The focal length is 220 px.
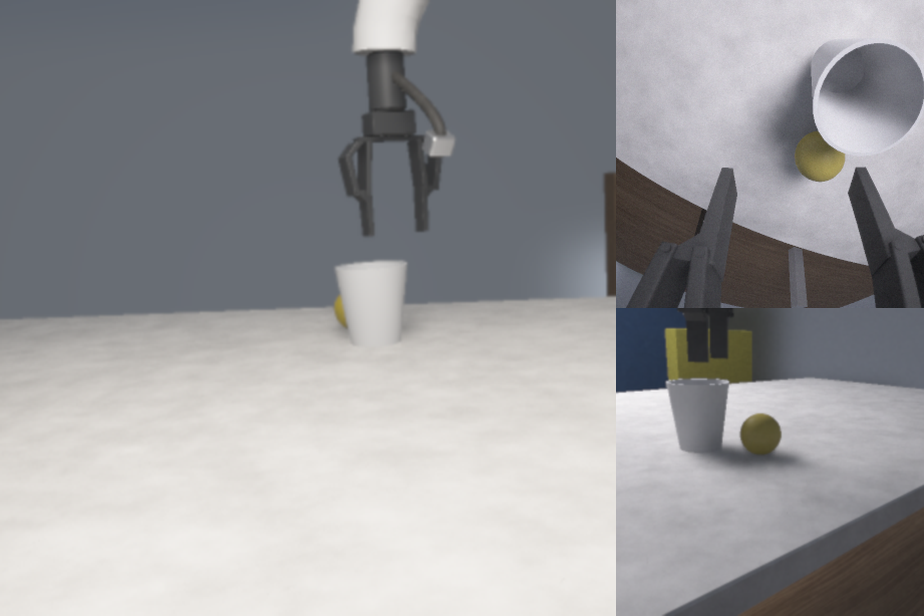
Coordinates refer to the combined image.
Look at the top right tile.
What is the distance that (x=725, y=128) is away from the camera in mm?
252

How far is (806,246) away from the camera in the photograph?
412 millimetres

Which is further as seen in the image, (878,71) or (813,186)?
(813,186)

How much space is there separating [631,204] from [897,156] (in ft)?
7.705

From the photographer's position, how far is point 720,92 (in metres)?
0.225

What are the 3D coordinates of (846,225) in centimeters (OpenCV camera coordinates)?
(13.7, 13.3, 36.9)

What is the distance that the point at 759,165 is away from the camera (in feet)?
0.931

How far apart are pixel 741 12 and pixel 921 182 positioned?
36.9 cm

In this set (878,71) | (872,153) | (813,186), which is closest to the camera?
(872,153)

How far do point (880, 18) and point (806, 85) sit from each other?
10.8 cm

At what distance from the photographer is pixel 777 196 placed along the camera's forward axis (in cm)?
31.9

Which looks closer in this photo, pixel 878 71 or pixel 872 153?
pixel 872 153

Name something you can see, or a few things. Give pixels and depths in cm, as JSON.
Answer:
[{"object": "ball", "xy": [818, 157], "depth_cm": 21.1}, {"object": "cup", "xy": [867, 93], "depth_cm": 19.4}]

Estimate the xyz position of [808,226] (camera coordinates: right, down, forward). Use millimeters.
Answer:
(65, 128, 367)

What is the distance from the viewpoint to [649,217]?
6.556ft

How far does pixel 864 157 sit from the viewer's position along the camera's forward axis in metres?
0.276

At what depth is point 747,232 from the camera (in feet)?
6.660

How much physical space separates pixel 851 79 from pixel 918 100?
90 millimetres
